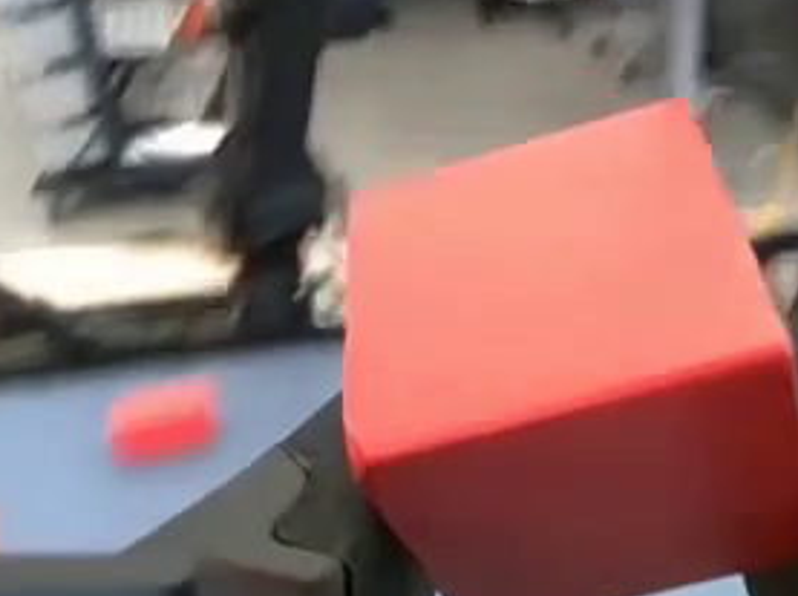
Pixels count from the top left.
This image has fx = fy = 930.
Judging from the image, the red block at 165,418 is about 2.6 inches long.
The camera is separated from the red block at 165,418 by 23.4 inches.
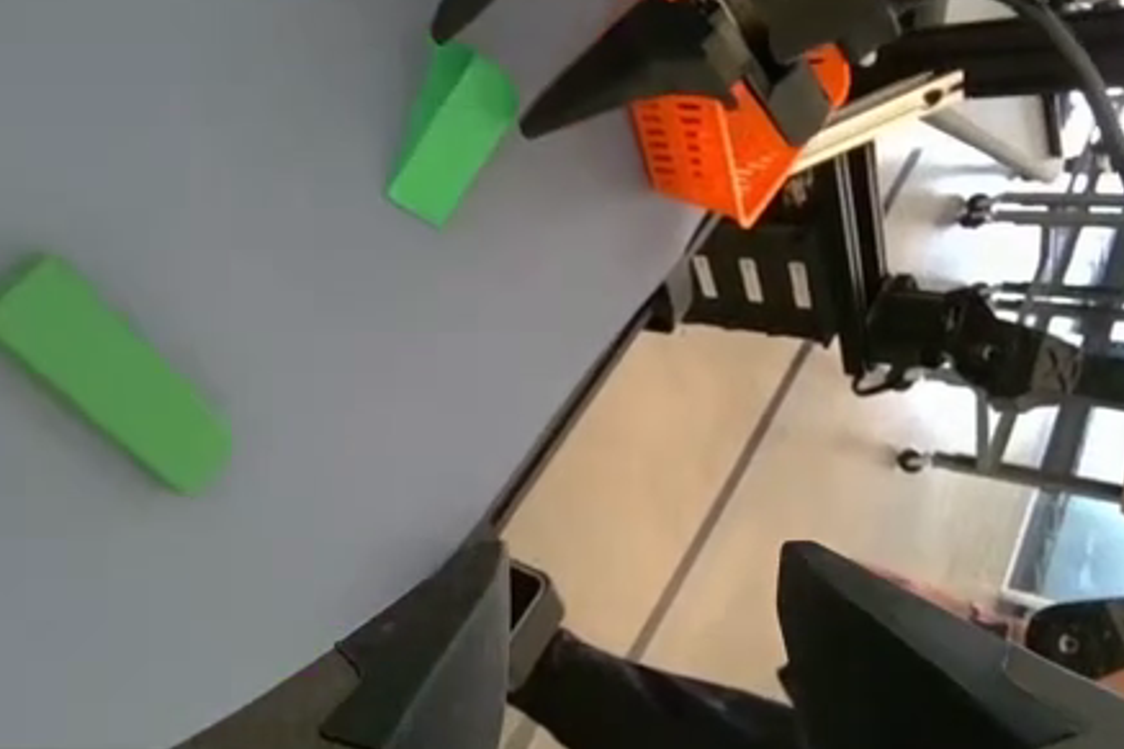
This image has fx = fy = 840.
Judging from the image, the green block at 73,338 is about 3.0 inches long.
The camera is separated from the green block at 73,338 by 8.5 inches.
